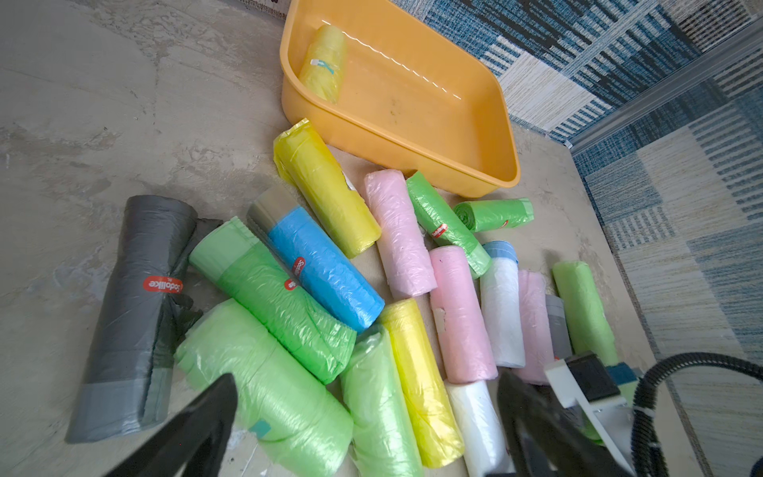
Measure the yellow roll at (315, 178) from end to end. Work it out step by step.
Physical span ≈ 13.5 cm
Edge pixels: (283, 132), (364, 250)
Span in the image = sqrt((364 - 283)^2 + (250 - 132)^2) = 143 px
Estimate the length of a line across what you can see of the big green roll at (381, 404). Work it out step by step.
Physical span ≈ 4.5 cm
Edge pixels: (350, 413), (404, 399)
Span in the image = sqrt((404 - 350)^2 + (413 - 399)^2) = 56 px
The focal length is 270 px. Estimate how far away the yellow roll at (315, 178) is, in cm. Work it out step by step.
Depth = focal length * physical span / span in the image = 270 * 13.5 / 143 = 25.5 cm
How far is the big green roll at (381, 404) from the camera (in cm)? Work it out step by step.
Depth = focal length * physical span / span in the image = 270 * 4.5 / 56 = 21.7 cm
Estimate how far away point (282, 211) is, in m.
0.232
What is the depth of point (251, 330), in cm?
19.0
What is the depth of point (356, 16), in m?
0.389
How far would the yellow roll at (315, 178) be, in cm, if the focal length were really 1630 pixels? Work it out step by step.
Depth = focal length * physical span / span in the image = 1630 * 13.5 / 143 = 153.9 cm
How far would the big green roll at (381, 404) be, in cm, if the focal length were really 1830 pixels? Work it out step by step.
Depth = focal length * physical span / span in the image = 1830 * 4.5 / 56 = 147.1 cm
